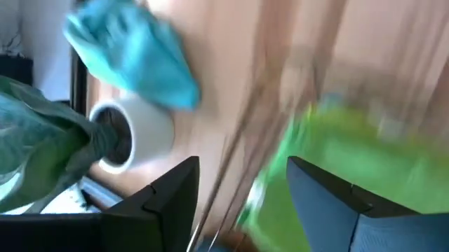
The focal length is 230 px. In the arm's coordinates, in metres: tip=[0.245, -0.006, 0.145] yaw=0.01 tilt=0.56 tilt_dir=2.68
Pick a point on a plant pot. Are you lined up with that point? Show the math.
Plant pot: pixel (141, 122)
Where the gripper would land: (298, 136)
Error right in the image ~ -0.194 m
Error up in the image ~ 0.008 m
Image right, in the arm's axes = (cos(yaw), sin(yaw)) = (cos(0.01), sin(0.01)) = (1.000, 0.010)
Image up, in the arm's axes = (-sin(yaw), cos(yaw)) = (-0.010, 1.000)
Move = error right * image right + error up * image up = -0.194 * (1.000, 0.010) + 0.008 * (-0.010, 1.000) = (-0.194, 0.006) m
Goal = tip + move = (0.245, -0.006) + (-0.194, 0.006) = (0.051, 0.000) m
Length of the move = sqrt((-0.194)**2 + 0.006**2) = 0.194 m
Lined up (within 0.02 m)? 0.194 >= 0.02, so no
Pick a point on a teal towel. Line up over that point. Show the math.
Teal towel: pixel (125, 42)
Where the gripper would land: (298, 136)
Error right in the image ~ -0.228 m
Error up in the image ~ 0.114 m
Image right, in the arm's axes = (cos(yaw), sin(yaw)) = (cos(0.01), sin(0.01)) = (1.000, 0.010)
Image up, in the arm's axes = (-sin(yaw), cos(yaw)) = (-0.010, 1.000)
Move = error right * image right + error up * image up = -0.228 * (1.000, 0.010) + 0.114 * (-0.010, 1.000) = (-0.229, 0.112) m
Goal = tip + move = (0.245, -0.006) + (-0.229, 0.112) = (0.016, 0.106) m
Length of the move = sqrt((-0.229)**2 + 0.112**2) = 0.255 m
Lined up before the move (within 0.02 m)? 0.255 >= 0.02, so no
